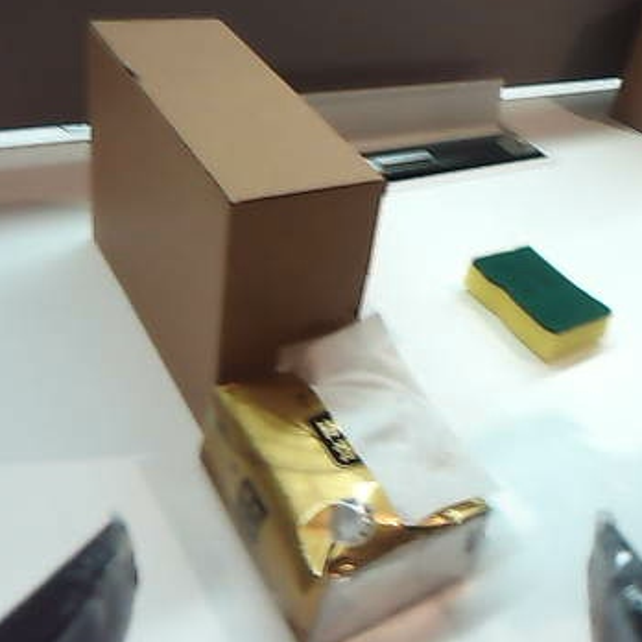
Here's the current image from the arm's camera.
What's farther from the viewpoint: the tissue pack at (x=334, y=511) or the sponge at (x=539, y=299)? the sponge
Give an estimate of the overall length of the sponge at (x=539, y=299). Best guess, 11.8 centimetres.
